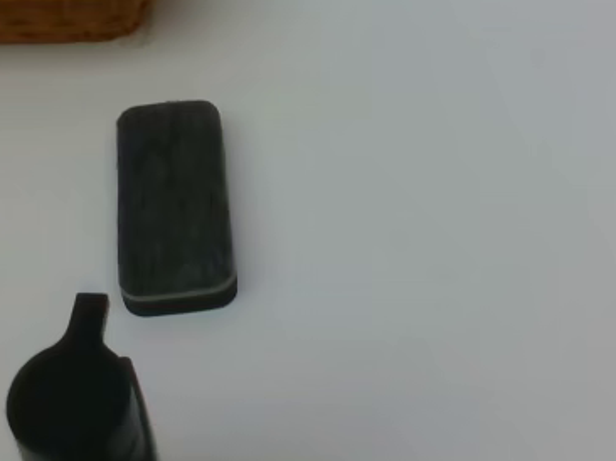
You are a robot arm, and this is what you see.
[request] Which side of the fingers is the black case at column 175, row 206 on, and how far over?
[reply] left by 41 millimeters
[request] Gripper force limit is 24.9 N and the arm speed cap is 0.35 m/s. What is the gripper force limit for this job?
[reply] 24.9 N
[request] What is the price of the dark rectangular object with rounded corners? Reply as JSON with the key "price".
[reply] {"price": "can't tell from the photo"}
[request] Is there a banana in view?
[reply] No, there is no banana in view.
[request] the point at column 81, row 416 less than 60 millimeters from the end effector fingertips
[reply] no
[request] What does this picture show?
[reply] A dark, rounded rectangular object lies on a pale surface, with a black object at the lower left and part of a brown item at the top left corner.
